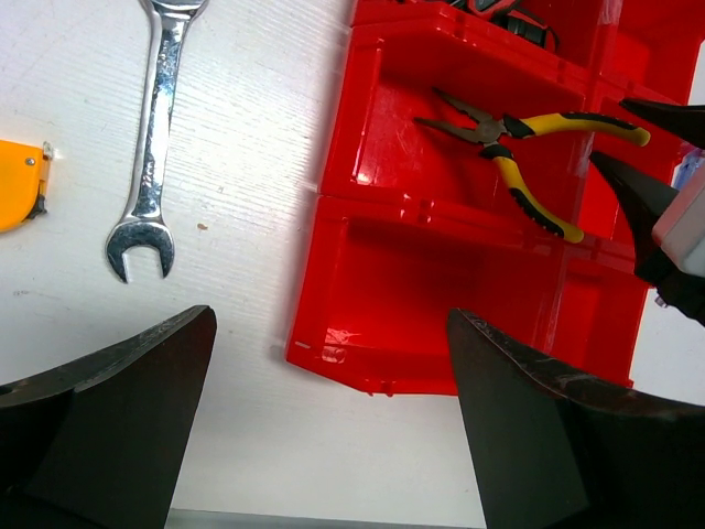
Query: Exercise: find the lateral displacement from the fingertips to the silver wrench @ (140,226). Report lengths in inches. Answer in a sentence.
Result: Compared with the fingertips, the silver wrench @ (140,226) sits off to the side by 5.2 inches to the left.
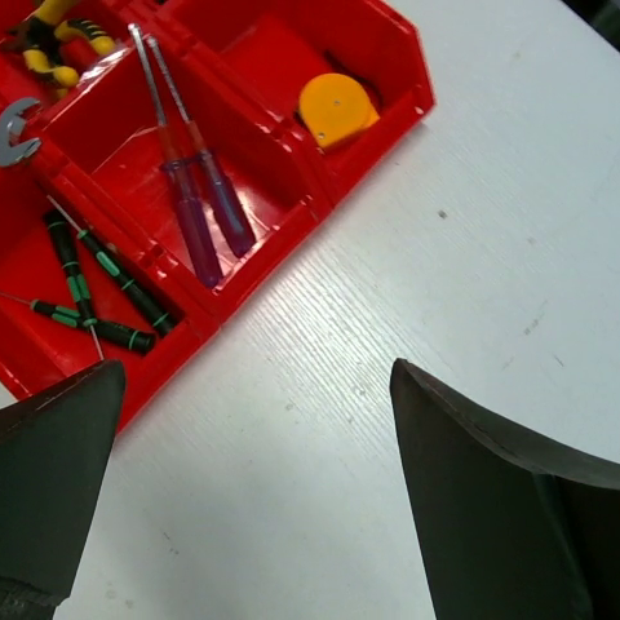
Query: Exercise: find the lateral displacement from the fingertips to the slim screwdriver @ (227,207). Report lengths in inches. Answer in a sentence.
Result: Compared with the fingertips, the slim screwdriver @ (227,207) sits off to the side by 1.3 inches to the left.
